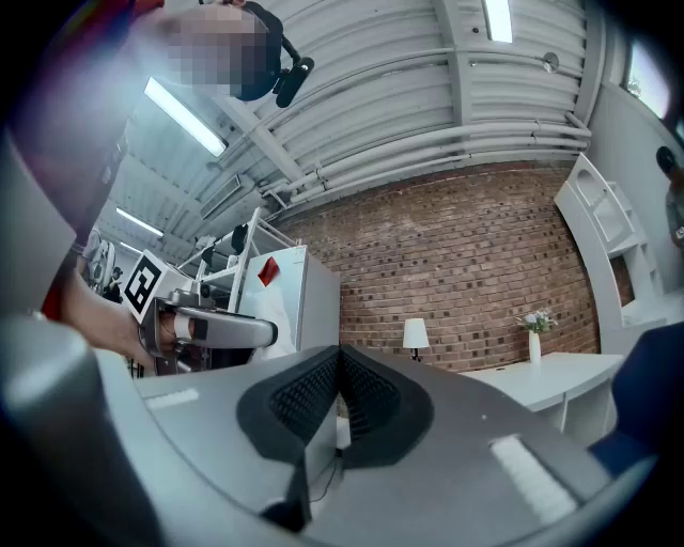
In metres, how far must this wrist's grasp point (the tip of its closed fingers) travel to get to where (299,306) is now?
0.750

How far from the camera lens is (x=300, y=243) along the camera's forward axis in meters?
1.775

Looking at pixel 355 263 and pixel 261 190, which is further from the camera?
pixel 261 190

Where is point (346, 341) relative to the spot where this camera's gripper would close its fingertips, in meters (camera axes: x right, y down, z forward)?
(0.052, 0.542, 1.142)

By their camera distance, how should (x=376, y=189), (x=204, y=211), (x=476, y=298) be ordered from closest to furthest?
(x=476, y=298) < (x=376, y=189) < (x=204, y=211)

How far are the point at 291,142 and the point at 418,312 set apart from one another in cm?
213.6

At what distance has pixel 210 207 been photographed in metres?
2.023

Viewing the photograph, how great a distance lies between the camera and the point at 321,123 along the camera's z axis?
133.3 cm

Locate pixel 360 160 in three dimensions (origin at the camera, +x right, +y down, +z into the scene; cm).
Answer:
(18.5, -102.7, 136.2)

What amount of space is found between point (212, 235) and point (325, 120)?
112.09 inches

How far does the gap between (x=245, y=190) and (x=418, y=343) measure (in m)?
2.472

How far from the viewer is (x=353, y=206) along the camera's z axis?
1.733 metres

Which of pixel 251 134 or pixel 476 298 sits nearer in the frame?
pixel 476 298

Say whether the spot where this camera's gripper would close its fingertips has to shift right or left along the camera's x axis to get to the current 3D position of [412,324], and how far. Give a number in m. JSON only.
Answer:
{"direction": "right", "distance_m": 0.441}

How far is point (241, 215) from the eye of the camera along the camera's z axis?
2.143 m

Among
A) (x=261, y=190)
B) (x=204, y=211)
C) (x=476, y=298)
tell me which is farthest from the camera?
(x=204, y=211)

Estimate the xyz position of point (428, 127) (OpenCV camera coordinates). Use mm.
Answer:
(912, -1484, 1248)

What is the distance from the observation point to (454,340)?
917 millimetres

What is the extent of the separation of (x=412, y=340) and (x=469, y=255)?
79.5 cm

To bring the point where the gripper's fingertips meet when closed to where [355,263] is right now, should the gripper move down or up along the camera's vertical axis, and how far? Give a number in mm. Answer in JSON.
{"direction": "up", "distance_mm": 102}

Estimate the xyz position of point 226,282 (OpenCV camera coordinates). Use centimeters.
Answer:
(-107.5, 13.1, 131.8)

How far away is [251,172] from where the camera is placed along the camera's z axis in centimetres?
186.3

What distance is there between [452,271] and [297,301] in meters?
1.108

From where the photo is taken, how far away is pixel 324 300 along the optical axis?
1.080m

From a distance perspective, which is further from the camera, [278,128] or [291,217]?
[291,217]

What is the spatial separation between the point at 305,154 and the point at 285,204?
0.683 meters

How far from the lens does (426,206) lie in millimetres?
1345
